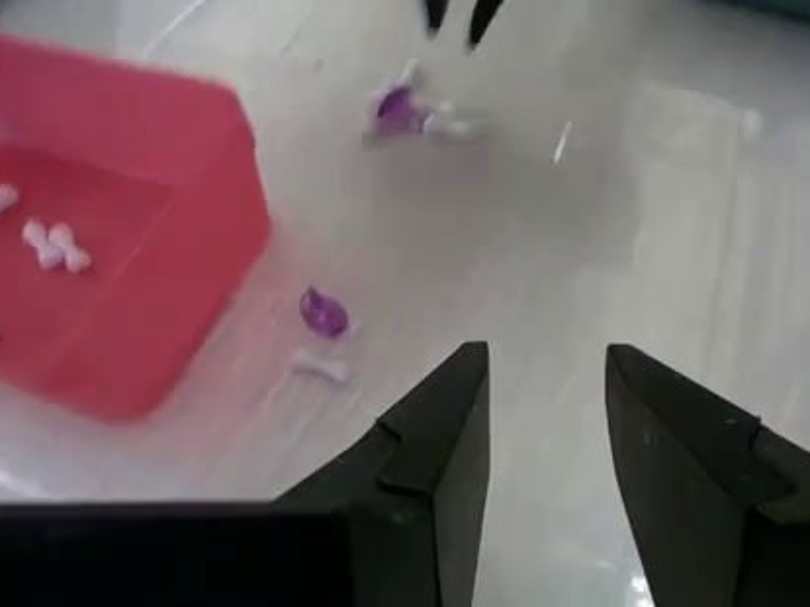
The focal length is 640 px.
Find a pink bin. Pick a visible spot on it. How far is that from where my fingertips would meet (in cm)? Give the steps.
Where the fingertips would meet: at (551, 371), depth: about 11.0 cm
Pink bin: at (116, 140), depth: about 28.4 cm
Ahead = object depth - fingertip depth = 28.4 - 11.0 = 17.4 cm
Right of the fingertips: about -18.0 cm
Down from the fingertips: about -7.3 cm
Total distance = sqrt(ahead^2 + right^2 + down^2) = sqrt(17.4^2 + (-18.0)^2 + (-7.3)^2) = 26.1 cm
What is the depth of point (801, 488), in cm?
6.1
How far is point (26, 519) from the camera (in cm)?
3.5
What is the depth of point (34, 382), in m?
0.184
